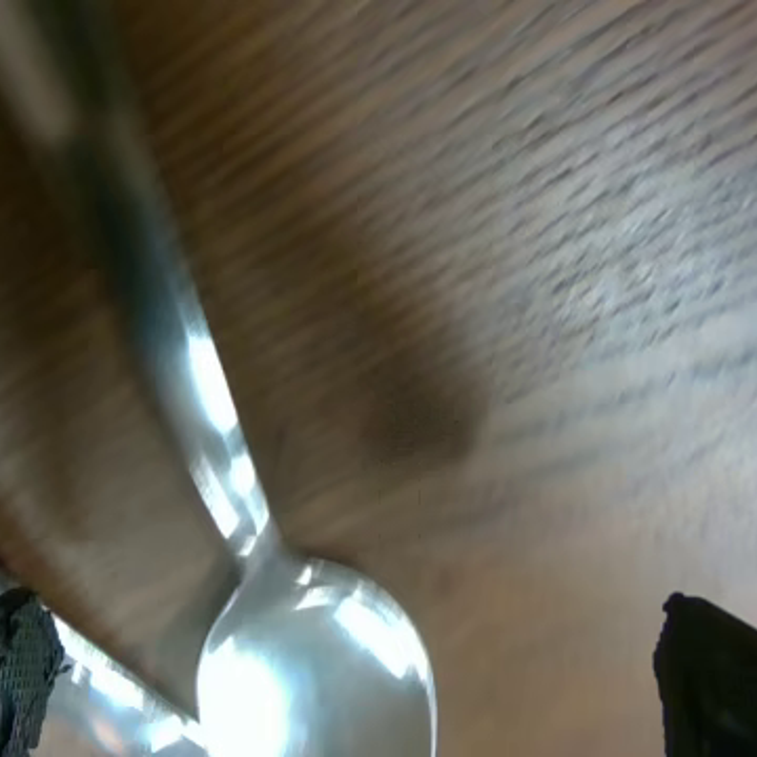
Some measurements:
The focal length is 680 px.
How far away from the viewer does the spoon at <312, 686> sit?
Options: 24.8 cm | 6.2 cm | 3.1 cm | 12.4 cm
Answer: 12.4 cm
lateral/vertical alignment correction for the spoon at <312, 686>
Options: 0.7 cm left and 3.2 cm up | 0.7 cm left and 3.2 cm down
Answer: 0.7 cm left and 3.2 cm down
